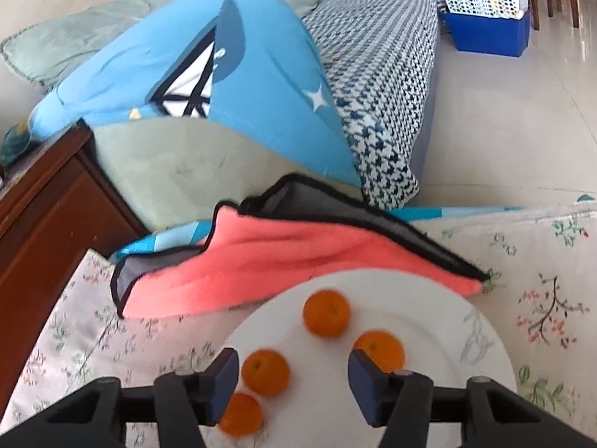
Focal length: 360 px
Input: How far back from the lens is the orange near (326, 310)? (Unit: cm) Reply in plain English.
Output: The depth is 23.6 centimeters.
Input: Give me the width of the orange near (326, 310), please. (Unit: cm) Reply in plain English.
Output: 3.2 centimeters or so.
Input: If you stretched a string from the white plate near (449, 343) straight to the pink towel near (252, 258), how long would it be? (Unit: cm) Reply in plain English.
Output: Somewhere around 16.9 centimeters.
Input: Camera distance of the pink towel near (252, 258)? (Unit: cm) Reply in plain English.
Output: 29.6 centimeters.
